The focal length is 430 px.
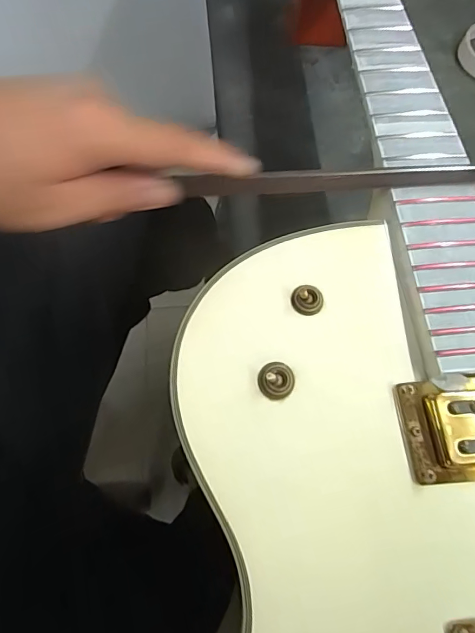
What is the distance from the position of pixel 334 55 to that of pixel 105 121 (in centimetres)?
36.0

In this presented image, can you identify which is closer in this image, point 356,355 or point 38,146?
point 38,146

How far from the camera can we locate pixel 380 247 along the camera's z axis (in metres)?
0.24

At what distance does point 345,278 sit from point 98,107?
15.5 centimetres

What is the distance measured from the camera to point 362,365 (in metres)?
0.23

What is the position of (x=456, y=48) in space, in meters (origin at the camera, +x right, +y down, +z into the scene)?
(0.247, -0.303, 0.433)

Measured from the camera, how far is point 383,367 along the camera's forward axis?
0.23m

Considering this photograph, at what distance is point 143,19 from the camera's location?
2.783 ft

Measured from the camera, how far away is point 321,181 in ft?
0.78

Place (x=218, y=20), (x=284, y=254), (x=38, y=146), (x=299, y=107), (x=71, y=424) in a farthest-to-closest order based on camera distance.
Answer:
(x=71, y=424) > (x=218, y=20) > (x=299, y=107) > (x=284, y=254) > (x=38, y=146)

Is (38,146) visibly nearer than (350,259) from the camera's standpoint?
Yes

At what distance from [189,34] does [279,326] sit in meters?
0.90

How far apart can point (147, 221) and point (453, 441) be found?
1.472ft

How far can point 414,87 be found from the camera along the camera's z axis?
0.27m

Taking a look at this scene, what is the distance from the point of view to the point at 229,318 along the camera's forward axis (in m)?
0.23

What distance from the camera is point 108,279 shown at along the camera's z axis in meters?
0.57

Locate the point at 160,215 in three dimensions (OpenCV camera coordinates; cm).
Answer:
(-10.2, -13.7, 54.8)

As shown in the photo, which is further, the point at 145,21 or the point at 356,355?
the point at 145,21

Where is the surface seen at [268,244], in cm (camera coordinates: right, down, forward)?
(1.8, -4.4, 23.9)

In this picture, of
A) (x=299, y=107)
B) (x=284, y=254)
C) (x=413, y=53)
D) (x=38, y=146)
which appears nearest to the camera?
(x=38, y=146)

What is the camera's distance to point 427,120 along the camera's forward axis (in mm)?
261

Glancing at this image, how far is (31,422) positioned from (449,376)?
0.48 m

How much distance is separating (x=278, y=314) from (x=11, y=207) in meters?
0.14
